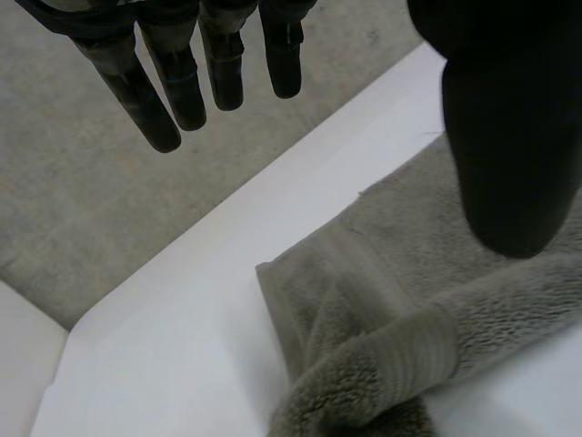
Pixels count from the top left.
The table seen at (182, 364) and the surface at (352, 55) are 0.630 m apart.
Looking at the surface at (85, 177) and the table seen at (182, 364), what sits nearer the lens is the table seen at (182, 364).
A string stretched from the surface at (78, 305) to the surface at (53, 45) would measure 0.408 m.
The depth of the surface at (78, 305) is 0.603 m.
